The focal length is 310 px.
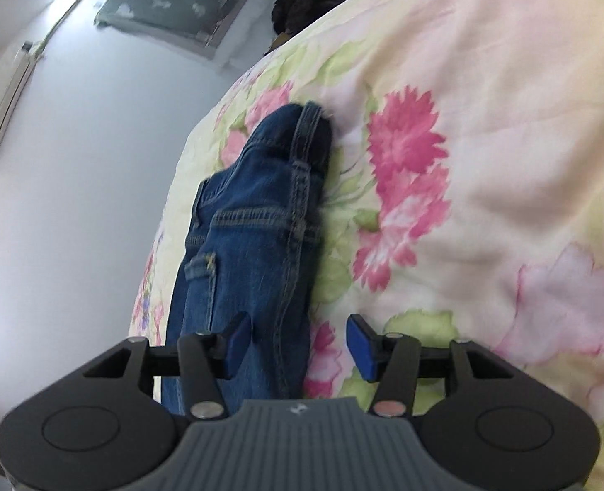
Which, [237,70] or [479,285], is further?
[237,70]

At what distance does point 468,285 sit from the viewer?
0.097m

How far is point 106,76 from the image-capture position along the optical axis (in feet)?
5.226

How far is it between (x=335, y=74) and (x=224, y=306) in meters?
0.169

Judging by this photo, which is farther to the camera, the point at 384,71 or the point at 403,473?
the point at 384,71

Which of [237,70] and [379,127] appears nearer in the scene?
[379,127]

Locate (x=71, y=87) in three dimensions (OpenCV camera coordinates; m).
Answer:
(-1.593, -1.091, 1.474)

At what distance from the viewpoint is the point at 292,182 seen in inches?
7.30

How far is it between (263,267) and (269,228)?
22 millimetres

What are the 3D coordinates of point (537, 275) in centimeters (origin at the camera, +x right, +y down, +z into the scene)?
(7.0, 0.9, 7.2)

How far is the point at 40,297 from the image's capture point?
4.951 feet

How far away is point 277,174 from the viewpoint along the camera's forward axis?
0.615ft

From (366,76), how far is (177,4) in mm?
2588

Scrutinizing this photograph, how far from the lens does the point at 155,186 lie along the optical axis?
185.9cm

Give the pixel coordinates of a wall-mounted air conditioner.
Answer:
(8, 105)

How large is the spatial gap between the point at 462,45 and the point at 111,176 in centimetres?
210.5

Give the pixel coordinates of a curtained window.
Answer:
[175, 13]

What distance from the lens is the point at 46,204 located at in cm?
150.0

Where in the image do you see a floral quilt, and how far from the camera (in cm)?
(510, 154), 8.6 cm

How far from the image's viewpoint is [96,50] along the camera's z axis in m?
1.511
